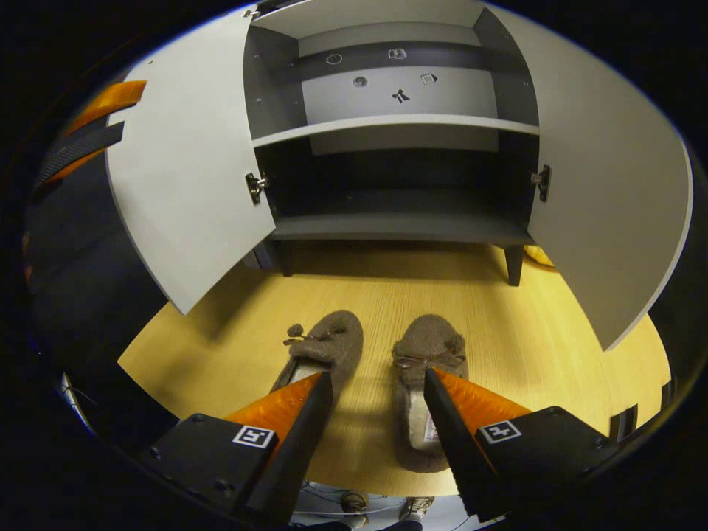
[request] is the spot at column 206, row 259 closer than 17 centimetres to the camera
True or false?
[reply] false
[request] What's the depth of the spot at column 364, row 441 in this frame (cm)? A rough figure will do.
[reply] approx. 19 centimetres
[request] How much is the distance from the matt white laminate cabinet doors at column 192, row 191 to the spot at column 194, row 164 (cm)? A rough figure will do.
[reply] approx. 4 centimetres
[request] How far does the spot at column 206, row 259 sit from the spot at column 436, row 218 (cm)? A rough figure will do.
[reply] approx. 37 centimetres
[request] I'd like the distance from the camera to the spot at column 436, row 218. In cm, please. A rough figure will do.
[reply] approx. 38 centimetres
[request] how far away is the matt white laminate cabinet doors at column 192, row 191 from the camera in this shot
In cm, please. A rough figure will do.
[reply] approx. 24 centimetres
[request] Going by depth from the camera, is the spot at column 194, row 164 the nearer one relative to the spot at column 412, row 289? True or false?
[reply] true
[request] What is the distance between the spot at column 512, row 239 and the spot at column 364, row 441, measured point to point (cm)? A rough figure will do.
[reply] approx. 37 centimetres
